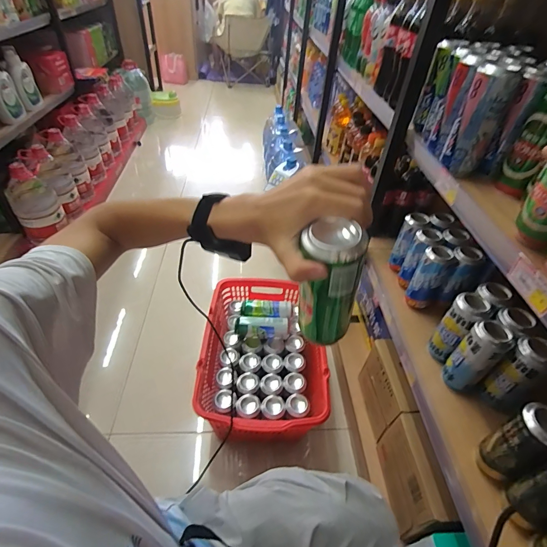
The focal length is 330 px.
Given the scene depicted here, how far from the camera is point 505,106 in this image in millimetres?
502

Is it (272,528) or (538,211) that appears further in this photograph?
(272,528)

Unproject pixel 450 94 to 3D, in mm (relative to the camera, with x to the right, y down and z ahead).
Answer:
(308, -311, 574)

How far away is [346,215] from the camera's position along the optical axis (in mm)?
328

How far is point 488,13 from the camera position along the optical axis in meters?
0.702

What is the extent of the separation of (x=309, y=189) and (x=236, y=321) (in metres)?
0.725

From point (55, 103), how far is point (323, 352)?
1716 millimetres

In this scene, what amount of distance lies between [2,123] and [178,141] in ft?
4.400

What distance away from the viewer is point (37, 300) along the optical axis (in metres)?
0.308

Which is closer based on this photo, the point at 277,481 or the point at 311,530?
the point at 311,530

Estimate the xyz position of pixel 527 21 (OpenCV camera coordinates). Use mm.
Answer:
(518, -514, 674)

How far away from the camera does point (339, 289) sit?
0.331m

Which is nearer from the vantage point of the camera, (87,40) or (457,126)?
(457,126)

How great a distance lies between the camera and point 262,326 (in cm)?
98.0

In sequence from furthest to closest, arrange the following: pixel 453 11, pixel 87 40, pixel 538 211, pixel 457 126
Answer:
pixel 87 40, pixel 453 11, pixel 457 126, pixel 538 211

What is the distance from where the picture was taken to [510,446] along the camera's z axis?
19.54 inches

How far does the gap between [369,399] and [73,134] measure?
5.508 feet

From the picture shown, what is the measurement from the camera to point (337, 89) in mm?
1429

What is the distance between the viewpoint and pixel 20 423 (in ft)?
0.807

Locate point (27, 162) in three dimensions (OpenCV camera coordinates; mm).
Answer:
(-948, -426, 1271)

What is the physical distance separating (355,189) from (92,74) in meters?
2.103

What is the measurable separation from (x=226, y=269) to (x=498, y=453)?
3.957 ft

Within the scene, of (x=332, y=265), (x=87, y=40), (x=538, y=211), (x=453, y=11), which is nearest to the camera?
(x=332, y=265)
